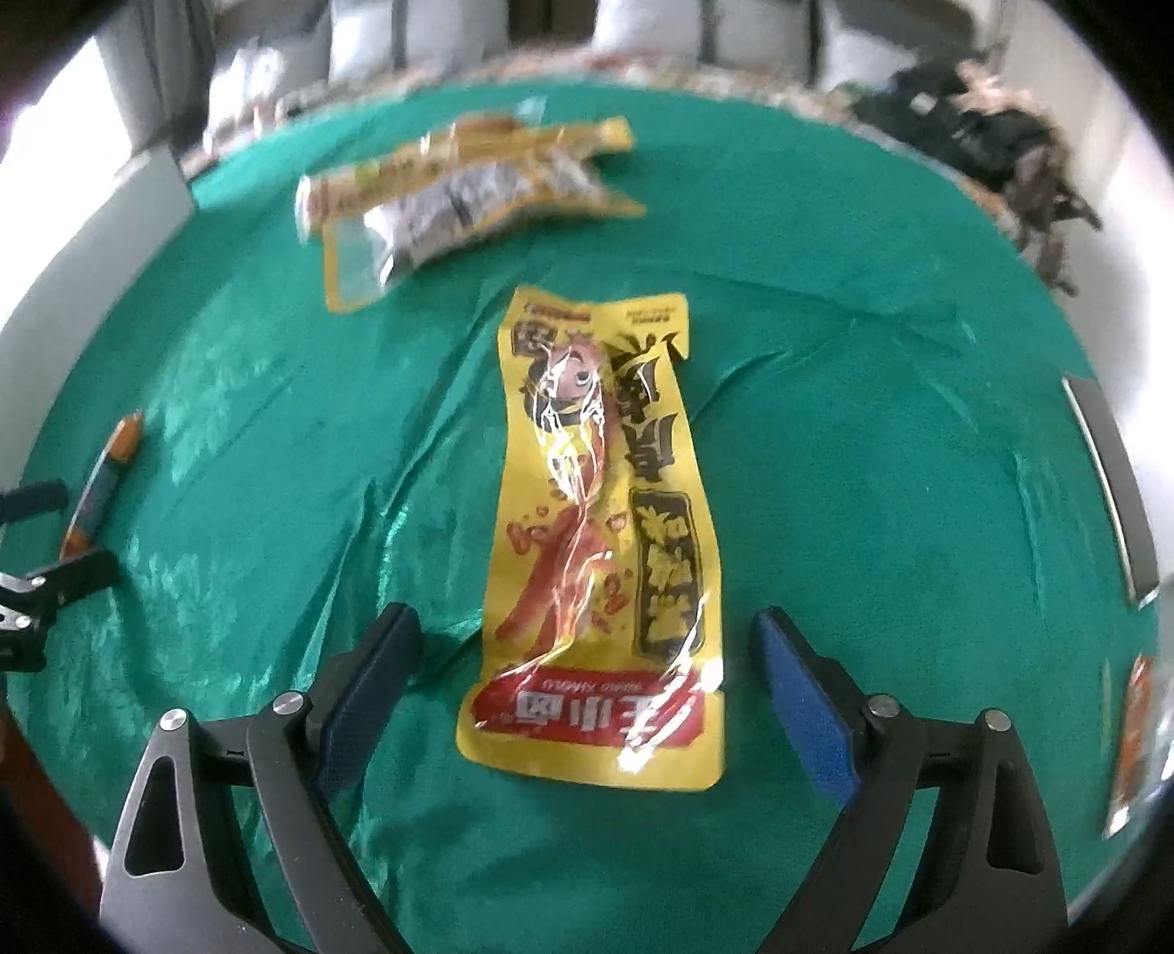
[request] How broad is the long yellow snack packet at 602,543? Reply in plain English.
[reply] Measured across, the long yellow snack packet at 602,543 comes to 6.0 cm.
[request] In this picture, how far from the camera is the long yellow snack packet at 602,543? Reply in plain English.
[reply] Seen from the camera, the long yellow snack packet at 602,543 lies at a depth of 11.1 cm.
